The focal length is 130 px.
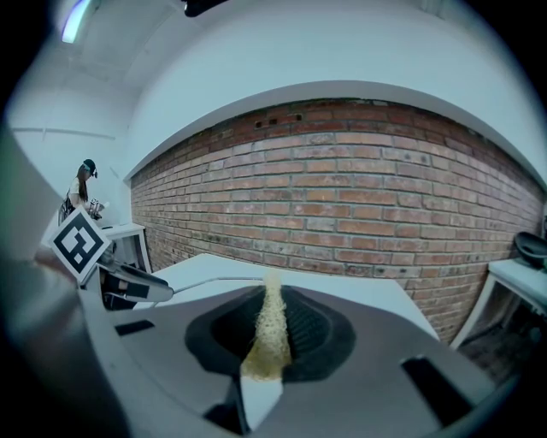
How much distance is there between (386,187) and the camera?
38.8 centimetres

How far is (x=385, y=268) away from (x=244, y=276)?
0.557 m

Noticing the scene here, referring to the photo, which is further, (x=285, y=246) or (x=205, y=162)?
(x=205, y=162)

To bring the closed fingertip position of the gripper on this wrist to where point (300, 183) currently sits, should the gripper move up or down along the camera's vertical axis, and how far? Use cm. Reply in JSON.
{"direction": "up", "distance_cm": 20.4}

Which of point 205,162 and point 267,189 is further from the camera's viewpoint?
point 205,162

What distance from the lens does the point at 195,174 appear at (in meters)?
0.712

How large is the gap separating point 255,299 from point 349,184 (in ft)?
1.640

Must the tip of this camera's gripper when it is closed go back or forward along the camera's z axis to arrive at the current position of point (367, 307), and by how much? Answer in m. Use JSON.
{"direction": "back", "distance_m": 0.046}

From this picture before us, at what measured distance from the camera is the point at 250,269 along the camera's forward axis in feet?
1.520

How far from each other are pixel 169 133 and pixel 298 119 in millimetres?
784

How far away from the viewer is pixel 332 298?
0.079 metres

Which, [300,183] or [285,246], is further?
[285,246]

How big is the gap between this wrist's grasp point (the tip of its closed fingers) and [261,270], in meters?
0.371

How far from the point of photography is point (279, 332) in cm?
8.4

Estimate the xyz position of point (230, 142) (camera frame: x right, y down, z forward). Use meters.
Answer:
(-0.232, -0.413, 0.599)

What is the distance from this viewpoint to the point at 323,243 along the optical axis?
1.628 ft

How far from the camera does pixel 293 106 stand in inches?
18.43

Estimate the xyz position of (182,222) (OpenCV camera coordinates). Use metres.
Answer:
(-0.651, 0.013, 0.802)

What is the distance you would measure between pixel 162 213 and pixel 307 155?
1192mm

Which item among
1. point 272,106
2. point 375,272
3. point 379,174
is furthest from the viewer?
point 272,106

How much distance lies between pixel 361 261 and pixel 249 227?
0.514 metres

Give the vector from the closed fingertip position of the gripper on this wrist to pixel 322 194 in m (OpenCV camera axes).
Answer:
(0.194, -0.155, 0.372)

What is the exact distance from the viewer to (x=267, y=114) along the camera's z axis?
20.20 inches

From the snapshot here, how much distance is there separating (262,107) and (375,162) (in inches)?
20.77

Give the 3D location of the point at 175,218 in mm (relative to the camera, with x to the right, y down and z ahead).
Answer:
(-742, -18, 833)

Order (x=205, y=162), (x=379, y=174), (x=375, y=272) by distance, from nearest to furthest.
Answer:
1. (x=379, y=174)
2. (x=375, y=272)
3. (x=205, y=162)

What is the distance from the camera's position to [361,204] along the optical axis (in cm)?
43.2
